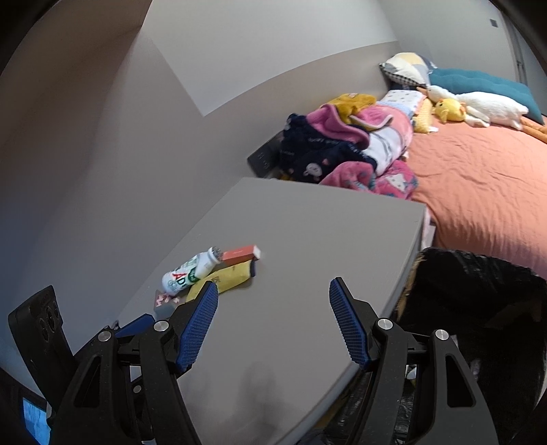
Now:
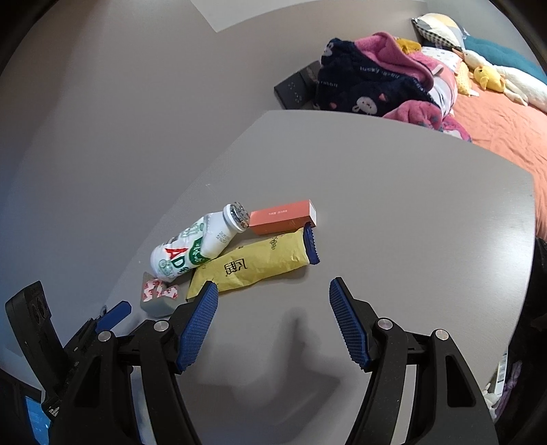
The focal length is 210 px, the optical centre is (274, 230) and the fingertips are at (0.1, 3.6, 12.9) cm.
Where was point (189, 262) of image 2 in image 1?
[188, 280]
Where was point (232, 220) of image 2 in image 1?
[213, 256]
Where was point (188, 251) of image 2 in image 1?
[187, 274]
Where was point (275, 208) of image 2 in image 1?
[237, 249]
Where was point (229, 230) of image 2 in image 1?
[211, 262]
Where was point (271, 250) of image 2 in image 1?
[232, 271]
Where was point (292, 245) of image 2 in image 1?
[242, 268]
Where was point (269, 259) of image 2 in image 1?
[231, 276]
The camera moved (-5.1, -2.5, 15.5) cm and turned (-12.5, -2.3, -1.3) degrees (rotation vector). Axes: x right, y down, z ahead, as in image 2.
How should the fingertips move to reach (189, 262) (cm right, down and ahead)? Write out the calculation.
Same point in image 1: (188, 280)
Lens distortion: too large to triangulate
Depth: about 21.0 cm
Right of the camera: about -9.0 cm
Down from the camera: about 3.4 cm
Offset = (right, down, depth) - fingertips = (-9.0, 3.4, 21.0) - (0.1, 3.6, 12.9) = (-9.1, -0.2, 8.1) cm
Between the fingers? no
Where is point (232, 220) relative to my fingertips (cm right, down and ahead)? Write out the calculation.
Same point in image 1: (213, 256)
Lens distortion: too large to triangulate
Depth: about 20.3 cm
Right of the camera = (x - centre x) * depth / focal length = (232 - 274) * 20.3 / 210 = -4.1 cm
Down from the camera = (y - centre y) * depth / focal length = (220 - 230) * 20.3 / 210 = -1.0 cm
Offset = (right, down, depth) - fingertips = (-4.1, -1.0, 20.3) - (0.1, 3.6, 12.9) = (-4.2, -4.6, 7.4) cm
Between the fingers? no
